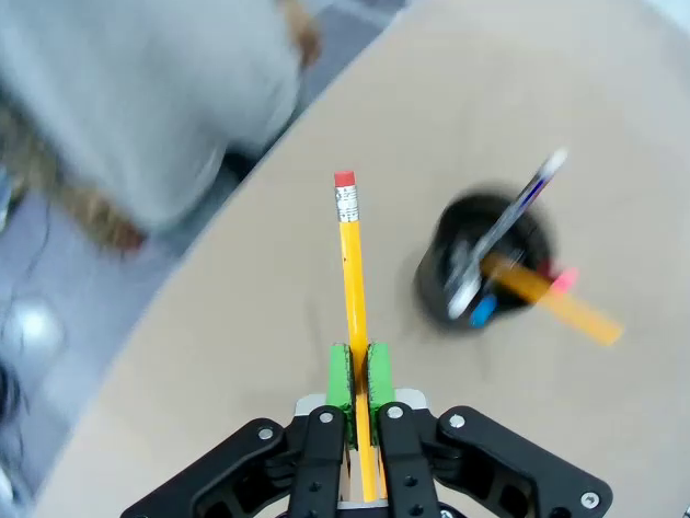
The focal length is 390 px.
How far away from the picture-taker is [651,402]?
0.279 m

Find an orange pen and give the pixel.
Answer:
(552,301)

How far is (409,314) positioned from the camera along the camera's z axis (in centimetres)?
31.6

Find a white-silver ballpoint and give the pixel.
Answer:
(495, 233)

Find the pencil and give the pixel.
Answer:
[352,271]

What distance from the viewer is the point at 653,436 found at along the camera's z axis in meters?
0.269

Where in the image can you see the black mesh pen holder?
(483, 273)

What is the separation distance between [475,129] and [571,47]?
210 millimetres

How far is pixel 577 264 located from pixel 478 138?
0.152 m

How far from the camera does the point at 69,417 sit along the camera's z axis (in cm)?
111.4

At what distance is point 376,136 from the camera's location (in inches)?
14.17

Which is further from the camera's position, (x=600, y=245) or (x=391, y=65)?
(x=391, y=65)

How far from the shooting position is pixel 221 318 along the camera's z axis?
320mm

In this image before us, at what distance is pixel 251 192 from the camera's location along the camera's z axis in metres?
0.350

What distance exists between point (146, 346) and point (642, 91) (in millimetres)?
631

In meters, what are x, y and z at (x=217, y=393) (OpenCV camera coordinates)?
(-0.106, 0.111, 0.303)

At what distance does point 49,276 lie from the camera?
1260 mm

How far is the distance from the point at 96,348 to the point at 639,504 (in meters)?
1.488

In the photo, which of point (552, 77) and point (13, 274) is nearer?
point (552, 77)

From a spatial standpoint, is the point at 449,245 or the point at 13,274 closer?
the point at 449,245

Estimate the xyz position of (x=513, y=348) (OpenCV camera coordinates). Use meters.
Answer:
(0.141, 0.074, 0.304)
